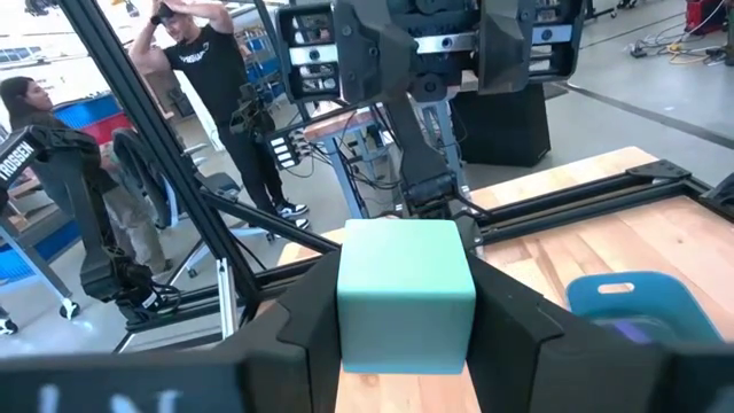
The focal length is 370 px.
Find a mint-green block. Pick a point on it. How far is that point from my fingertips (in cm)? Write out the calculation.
Where the fingertips would meet: at (402, 267), depth ≈ 10.9 cm
Mint-green block: at (406, 294), depth ≈ 8.3 cm
Forward = object depth - fingertip depth = 8.3 - 10.9 = -2.6 cm
Right of the fingertips ≈ -0.2 cm
Down from the fingertips ≈ 0.2 cm
Straight-line distance = √(forward² + right² + down²) = √((-2.6)² + (-0.2)² + 0.2²) = 2.6 cm
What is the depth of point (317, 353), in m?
0.062
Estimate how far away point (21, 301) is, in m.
3.244
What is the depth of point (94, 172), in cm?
68.6
